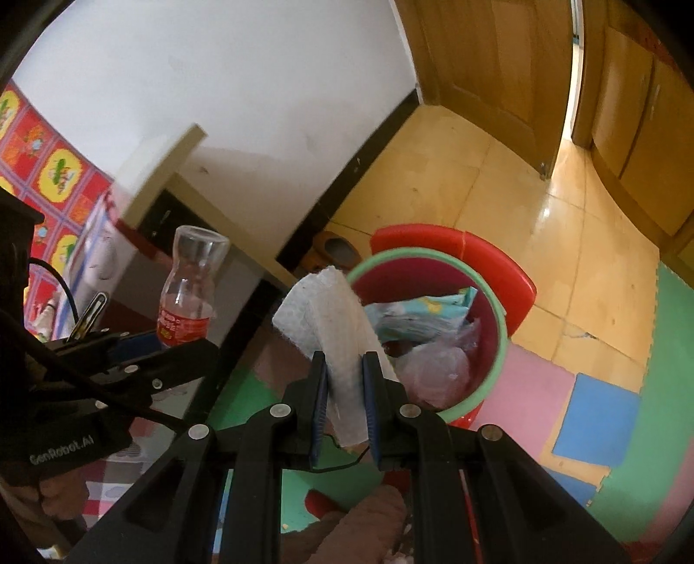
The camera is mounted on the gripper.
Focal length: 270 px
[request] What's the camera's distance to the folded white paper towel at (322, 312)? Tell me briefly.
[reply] Measured from the camera, the folded white paper towel at (322, 312) is 11.9 cm away.
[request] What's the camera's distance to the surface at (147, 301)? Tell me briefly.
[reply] Measured from the camera, the surface at (147, 301) is 25.8 cm away.
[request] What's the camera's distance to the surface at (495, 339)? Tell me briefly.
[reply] Measured from the camera, the surface at (495, 339) is 30.7 cm away.
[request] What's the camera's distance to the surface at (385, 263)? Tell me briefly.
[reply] Measured from the camera, the surface at (385, 263) is 38.6 cm away.
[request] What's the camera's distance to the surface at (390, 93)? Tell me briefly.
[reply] Measured from the camera, the surface at (390, 93) is 103.6 cm away.
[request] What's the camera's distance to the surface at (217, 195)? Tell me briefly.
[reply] Measured from the camera, the surface at (217, 195) is 67.6 cm away.
